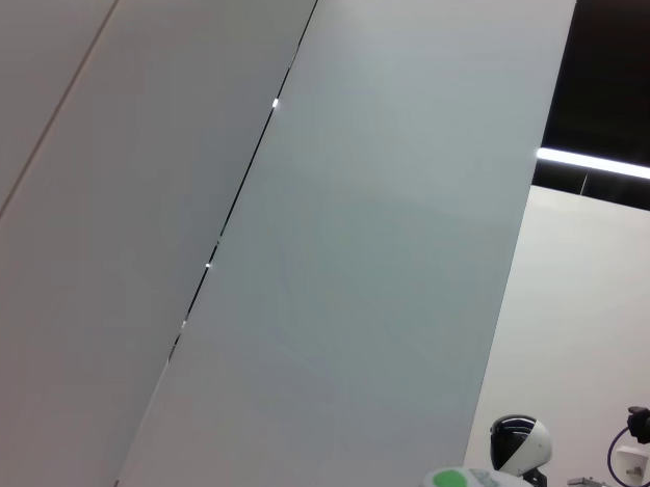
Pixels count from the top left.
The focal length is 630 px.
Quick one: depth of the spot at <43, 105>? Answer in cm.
49.1 centimeters
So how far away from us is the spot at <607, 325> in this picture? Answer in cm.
331.1 centimeters
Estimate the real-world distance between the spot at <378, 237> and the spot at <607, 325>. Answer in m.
2.840 meters
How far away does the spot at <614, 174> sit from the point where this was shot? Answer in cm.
429.8 centimeters
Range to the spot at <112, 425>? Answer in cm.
74.2 centimeters
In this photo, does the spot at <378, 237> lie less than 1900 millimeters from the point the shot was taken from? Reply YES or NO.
YES
